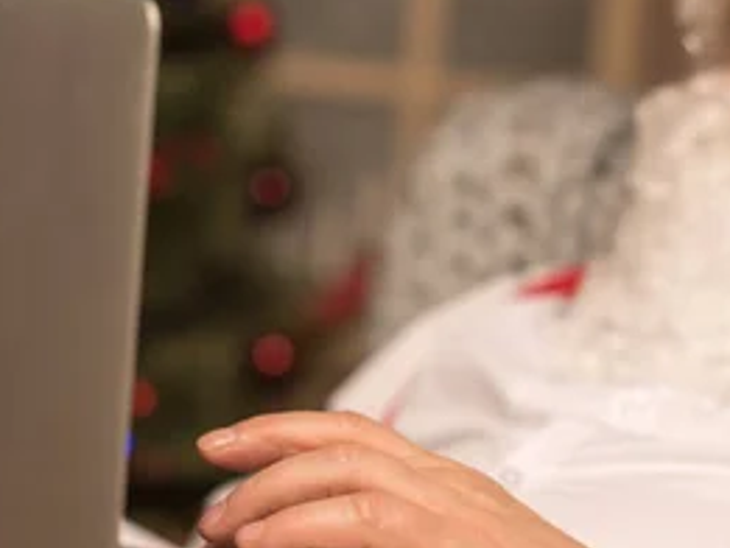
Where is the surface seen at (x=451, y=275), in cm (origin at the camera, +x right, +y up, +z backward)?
(9, 0, -173)

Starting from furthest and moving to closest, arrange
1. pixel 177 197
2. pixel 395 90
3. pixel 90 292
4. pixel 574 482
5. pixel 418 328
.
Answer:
pixel 395 90 → pixel 177 197 → pixel 418 328 → pixel 574 482 → pixel 90 292

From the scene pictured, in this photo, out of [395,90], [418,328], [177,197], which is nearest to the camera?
[418,328]

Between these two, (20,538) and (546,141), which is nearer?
(20,538)

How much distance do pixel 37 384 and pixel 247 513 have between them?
0.16m

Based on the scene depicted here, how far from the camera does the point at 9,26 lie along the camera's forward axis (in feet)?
2.52

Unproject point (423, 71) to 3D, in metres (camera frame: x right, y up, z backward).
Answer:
(0.12, 0.41, -3.39)

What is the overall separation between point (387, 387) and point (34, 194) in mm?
855

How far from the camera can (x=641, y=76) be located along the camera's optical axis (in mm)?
3335

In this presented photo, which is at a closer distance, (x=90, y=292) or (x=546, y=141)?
(x=90, y=292)

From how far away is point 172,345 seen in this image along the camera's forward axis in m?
2.34

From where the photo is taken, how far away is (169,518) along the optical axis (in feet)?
8.19

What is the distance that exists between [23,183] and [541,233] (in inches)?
40.5

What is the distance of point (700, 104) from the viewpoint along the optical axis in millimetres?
1490

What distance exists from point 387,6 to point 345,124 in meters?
0.26

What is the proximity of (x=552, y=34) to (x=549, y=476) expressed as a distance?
2341mm

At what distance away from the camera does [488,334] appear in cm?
153

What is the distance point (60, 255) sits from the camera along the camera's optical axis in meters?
0.70

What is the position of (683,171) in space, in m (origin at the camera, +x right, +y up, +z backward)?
(0.28, 0.09, -1.47)

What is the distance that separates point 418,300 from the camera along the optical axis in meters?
1.73

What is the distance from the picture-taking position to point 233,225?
2403mm

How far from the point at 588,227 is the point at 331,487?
0.91 m

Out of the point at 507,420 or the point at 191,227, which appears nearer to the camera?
the point at 507,420
